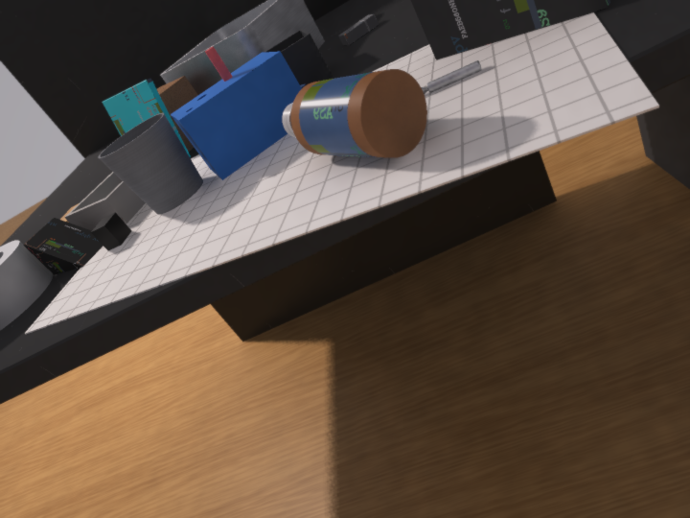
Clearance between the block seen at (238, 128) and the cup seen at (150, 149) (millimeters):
6
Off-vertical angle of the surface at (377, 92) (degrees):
0
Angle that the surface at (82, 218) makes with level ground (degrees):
90
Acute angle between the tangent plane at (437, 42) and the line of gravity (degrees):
0
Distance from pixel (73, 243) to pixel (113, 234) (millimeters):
67
